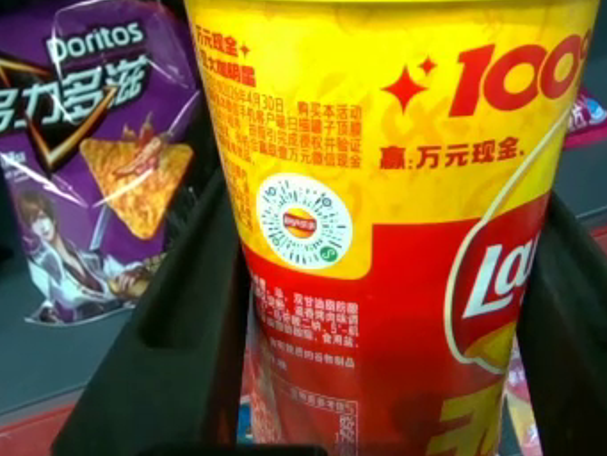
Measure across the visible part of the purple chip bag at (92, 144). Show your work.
True size ≈ 13.3 cm
Edge pixels: (4, 169), (193, 117)
Size in the image = √((193 − 4)² + (169 − 117)²) = 196 px
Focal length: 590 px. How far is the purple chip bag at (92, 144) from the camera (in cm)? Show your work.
Distance from the camera = focal length × true size / size in the image = 590 × 13.3 / 196 = 40.0 cm
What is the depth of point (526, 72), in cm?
6.6
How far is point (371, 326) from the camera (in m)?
0.08
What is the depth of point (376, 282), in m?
0.08
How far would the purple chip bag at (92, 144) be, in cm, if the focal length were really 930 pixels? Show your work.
Distance from the camera = focal length × true size / size in the image = 930 × 13.3 / 196 = 63.1 cm
